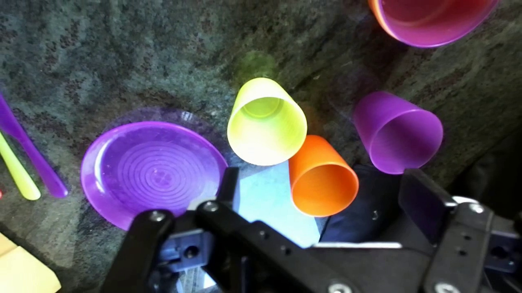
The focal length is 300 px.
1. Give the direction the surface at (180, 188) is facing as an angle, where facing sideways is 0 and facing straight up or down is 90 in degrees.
90
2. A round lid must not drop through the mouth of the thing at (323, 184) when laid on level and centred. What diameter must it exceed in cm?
7.2
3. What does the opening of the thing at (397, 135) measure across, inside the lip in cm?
6.9
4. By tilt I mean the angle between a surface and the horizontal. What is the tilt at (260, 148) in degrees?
86
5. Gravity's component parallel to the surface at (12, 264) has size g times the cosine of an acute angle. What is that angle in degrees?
1
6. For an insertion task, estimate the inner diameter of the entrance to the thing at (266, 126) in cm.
7.1
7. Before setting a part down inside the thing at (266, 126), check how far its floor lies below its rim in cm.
8.3
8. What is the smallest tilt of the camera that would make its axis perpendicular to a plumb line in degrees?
59
